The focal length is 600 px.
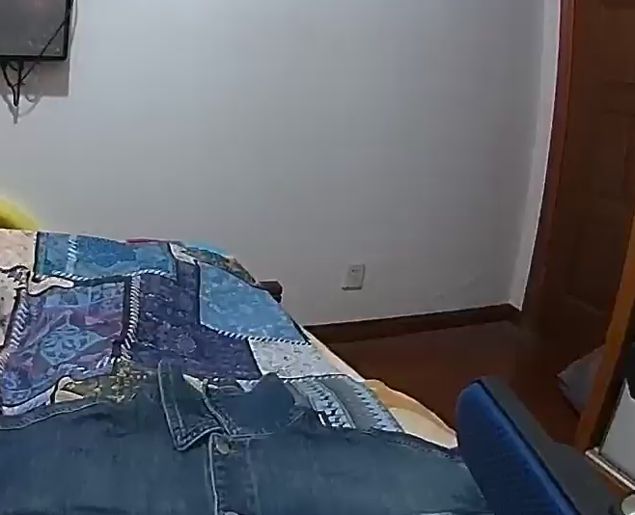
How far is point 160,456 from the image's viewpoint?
1.819 ft

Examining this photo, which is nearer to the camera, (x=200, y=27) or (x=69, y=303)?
(x=69, y=303)

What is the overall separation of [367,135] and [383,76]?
21.6 cm

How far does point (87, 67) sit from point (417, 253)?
54.92 inches

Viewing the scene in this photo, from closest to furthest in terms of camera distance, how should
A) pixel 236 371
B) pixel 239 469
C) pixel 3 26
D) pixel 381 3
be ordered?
pixel 239 469 → pixel 236 371 → pixel 3 26 → pixel 381 3

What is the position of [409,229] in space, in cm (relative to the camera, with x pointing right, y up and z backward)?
(35.4, 10.5, -225.0)

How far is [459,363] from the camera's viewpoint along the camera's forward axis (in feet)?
7.09

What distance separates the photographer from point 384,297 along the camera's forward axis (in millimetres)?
2300

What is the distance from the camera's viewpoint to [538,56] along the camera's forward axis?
7.606 feet

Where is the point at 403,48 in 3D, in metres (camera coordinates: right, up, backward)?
(0.326, 0.731, -2.009)

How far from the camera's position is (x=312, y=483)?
56.1 cm

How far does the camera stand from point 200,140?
1784 millimetres

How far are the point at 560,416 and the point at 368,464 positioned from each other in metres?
1.48

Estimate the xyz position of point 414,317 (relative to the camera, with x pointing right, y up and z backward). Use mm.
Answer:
(398, -245, -2392)

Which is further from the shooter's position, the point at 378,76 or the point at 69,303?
the point at 378,76

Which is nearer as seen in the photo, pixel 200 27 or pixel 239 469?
pixel 239 469

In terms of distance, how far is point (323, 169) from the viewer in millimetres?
2009

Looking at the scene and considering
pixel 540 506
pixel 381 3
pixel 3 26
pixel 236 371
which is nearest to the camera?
pixel 540 506

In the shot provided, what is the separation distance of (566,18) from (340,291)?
1.47 meters

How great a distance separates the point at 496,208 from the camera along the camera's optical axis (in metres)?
2.43

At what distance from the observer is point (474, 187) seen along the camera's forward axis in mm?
2342

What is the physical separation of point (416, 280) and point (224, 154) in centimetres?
95.2

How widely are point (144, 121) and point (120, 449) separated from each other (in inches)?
52.54
